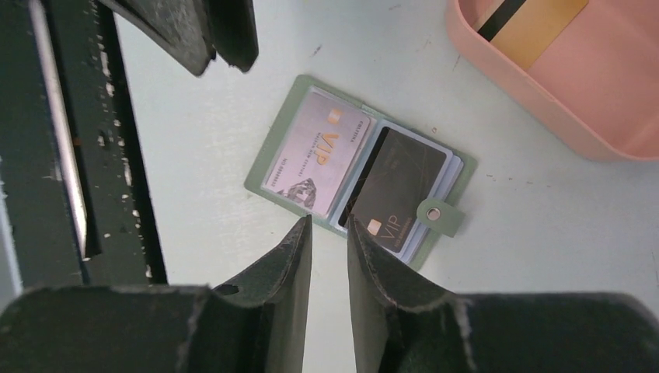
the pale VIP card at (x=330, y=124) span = 9 centimeters
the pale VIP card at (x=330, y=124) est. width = 6 centimeters
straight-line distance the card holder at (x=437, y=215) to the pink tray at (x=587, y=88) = 15 centimeters
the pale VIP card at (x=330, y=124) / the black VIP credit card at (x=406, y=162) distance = 7 centimeters
